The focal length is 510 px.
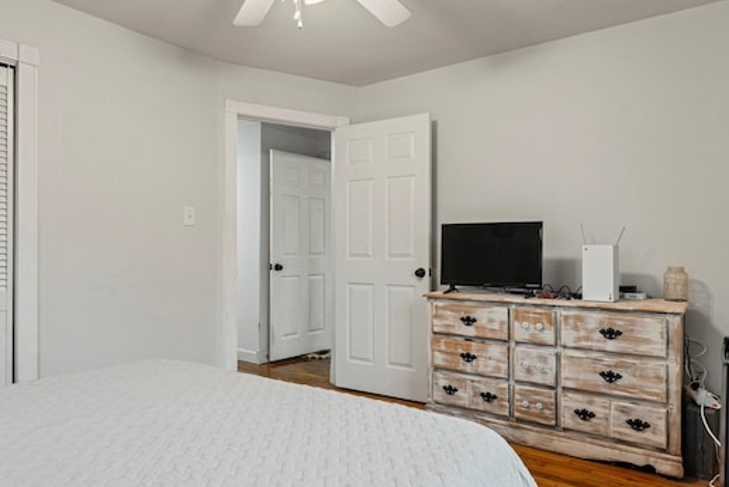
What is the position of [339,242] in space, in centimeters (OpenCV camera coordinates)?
(-18, -1, 383)

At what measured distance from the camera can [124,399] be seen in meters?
1.37

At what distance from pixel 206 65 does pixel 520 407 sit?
111 inches

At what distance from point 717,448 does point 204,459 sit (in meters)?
2.33

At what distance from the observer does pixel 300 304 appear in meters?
4.92

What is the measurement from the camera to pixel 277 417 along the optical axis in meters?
1.23

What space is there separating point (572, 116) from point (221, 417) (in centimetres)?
262

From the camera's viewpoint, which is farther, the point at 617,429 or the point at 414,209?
the point at 414,209

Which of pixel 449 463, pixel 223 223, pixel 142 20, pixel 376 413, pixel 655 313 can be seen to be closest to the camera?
pixel 449 463

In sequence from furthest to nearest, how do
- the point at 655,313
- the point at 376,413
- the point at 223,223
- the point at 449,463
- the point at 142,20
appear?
the point at 223,223, the point at 142,20, the point at 655,313, the point at 376,413, the point at 449,463

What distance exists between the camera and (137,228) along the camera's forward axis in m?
2.96

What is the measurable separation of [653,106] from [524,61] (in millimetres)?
822

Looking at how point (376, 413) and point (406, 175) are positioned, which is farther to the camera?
point (406, 175)

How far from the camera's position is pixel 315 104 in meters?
3.80

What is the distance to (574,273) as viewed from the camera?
2956 mm

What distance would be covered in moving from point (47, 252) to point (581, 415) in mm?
2781

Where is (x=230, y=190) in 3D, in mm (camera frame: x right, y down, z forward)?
(-891, -352, 3419)

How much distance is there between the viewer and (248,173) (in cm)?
482

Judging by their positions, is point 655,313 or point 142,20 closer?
point 655,313

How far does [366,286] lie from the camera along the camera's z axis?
370cm

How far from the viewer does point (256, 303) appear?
4.73m

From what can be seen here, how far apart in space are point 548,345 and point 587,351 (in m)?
0.19

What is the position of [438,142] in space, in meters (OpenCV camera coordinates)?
(0.52, -0.70, 3.54)
